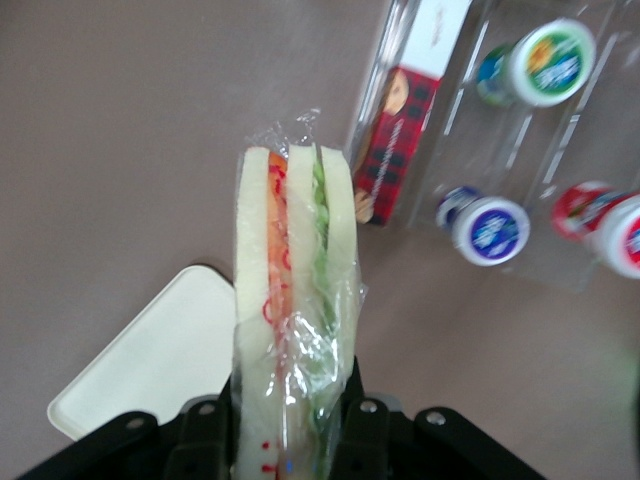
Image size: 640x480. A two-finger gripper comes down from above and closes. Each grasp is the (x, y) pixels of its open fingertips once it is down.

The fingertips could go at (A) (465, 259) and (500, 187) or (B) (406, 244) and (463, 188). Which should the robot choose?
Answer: A

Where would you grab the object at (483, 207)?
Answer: [[452, 258], [511, 189]]

